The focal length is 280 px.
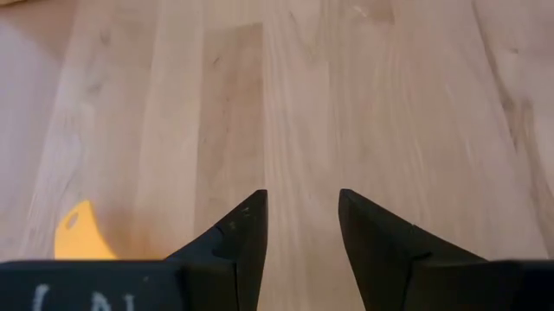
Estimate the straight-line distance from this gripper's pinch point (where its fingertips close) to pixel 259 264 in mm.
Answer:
33

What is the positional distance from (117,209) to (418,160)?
19.7 centimetres

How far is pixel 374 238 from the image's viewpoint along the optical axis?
2.98 inches

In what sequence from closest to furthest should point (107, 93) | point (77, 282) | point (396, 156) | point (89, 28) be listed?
1. point (77, 282)
2. point (396, 156)
3. point (107, 93)
4. point (89, 28)

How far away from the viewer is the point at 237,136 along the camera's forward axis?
0.618ft

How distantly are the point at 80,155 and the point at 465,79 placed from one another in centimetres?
27.3

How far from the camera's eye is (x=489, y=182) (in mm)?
146

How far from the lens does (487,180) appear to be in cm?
14.6

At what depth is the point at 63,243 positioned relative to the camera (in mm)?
155

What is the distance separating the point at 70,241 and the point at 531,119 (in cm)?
26.3

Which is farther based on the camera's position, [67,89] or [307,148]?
[67,89]

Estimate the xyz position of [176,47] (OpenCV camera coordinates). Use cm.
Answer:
(-8.4, -9.1, 22.6)

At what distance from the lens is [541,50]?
6.30 inches

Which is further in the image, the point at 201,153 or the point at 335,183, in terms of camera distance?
the point at 201,153

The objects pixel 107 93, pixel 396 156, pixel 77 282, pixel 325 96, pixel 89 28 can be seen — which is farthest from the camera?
pixel 89 28

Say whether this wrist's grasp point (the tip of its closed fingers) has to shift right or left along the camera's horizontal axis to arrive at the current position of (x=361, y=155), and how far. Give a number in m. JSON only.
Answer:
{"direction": "right", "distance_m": 0.038}

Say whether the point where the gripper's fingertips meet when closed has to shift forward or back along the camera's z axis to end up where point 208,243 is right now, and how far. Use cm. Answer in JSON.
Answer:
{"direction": "back", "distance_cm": 4.5}

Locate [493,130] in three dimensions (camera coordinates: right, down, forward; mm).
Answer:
(118, -16, 153)

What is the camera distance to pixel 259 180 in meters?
0.18

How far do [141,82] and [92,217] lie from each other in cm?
11.4

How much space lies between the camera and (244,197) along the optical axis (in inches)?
6.87

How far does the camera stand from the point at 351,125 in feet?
0.57

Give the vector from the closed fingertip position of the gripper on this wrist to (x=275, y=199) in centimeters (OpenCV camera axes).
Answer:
(-1.2, 0.6, 6.0)

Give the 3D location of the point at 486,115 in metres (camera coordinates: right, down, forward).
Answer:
(0.117, -0.024, 0.156)

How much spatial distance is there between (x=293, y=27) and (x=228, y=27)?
0.05 metres

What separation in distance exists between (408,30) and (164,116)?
180 mm

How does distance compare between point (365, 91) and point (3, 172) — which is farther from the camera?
point (3, 172)
